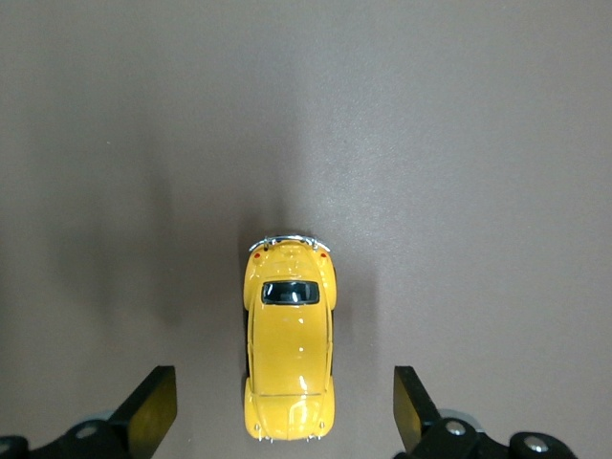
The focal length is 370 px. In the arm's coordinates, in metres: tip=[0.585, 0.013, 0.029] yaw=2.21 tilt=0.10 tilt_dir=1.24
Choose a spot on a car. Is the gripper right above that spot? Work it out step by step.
Car: at (288, 344)
Spot straight below the gripper: (285, 372)
Error right in the image ≈ 0.002 m
Error up in the image ≈ 0.012 m
Image right, in the arm's axes = (cos(yaw), sin(yaw)) = (cos(2.21), sin(2.21)) = (-0.597, 0.803)
Image up, in the arm's axes = (-sin(yaw), cos(yaw)) = (-0.803, -0.597)
Move = error right × image right + error up × image up = 0.002 × (-0.597, 0.803) + 0.012 × (-0.803, -0.597) = (-0.011, -0.006) m
Goal = tip + move = (0.585, 0.013) + (-0.011, -0.006) = (0.574, 0.007) m
Distance to move = √((-0.011)² + (-0.006)²) = 0.013 m
Lined up (within 0.02 m)? 0.013 < 0.02, so yes
